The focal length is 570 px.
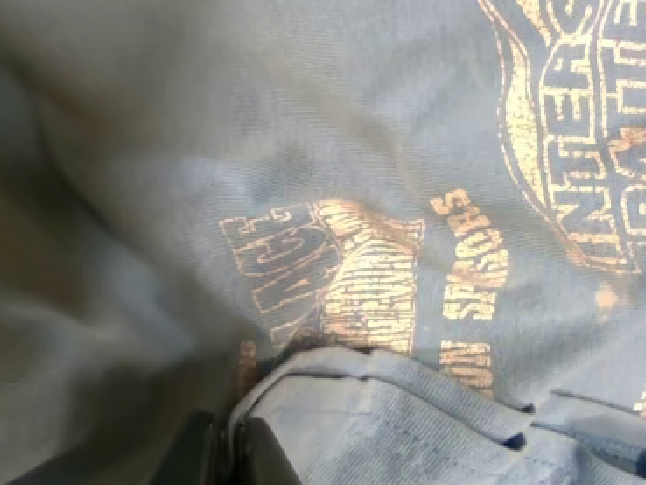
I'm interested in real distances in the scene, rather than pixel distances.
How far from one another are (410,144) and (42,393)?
0.322ft

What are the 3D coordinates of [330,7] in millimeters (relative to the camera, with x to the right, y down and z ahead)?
(1, -49, 121)

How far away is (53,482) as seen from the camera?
122mm

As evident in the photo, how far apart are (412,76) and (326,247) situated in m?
0.042

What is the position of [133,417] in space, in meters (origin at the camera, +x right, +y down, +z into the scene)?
(-0.043, 0.040, 0.125)

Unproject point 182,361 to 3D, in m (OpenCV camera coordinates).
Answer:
(-0.032, 0.027, 0.127)

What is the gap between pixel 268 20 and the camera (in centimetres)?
11.7

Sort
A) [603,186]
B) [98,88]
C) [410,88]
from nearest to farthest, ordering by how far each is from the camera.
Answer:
[98,88] < [410,88] < [603,186]

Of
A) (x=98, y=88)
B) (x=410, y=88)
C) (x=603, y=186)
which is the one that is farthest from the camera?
(x=603, y=186)

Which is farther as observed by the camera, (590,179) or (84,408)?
(590,179)

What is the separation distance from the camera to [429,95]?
132mm

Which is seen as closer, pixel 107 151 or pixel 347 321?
pixel 107 151

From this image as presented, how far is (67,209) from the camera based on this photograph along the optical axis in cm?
11.3

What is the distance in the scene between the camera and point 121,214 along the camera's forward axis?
11.4 centimetres

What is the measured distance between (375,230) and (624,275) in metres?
0.069

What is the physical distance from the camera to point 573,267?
0.499ft

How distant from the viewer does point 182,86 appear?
4.44 inches

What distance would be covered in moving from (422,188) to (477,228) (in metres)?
0.017

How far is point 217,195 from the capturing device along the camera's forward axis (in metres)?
0.118

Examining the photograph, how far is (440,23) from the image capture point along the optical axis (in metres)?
0.129

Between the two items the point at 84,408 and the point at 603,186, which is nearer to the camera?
the point at 84,408

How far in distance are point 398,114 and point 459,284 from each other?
0.044m

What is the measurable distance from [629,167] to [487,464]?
0.084 metres
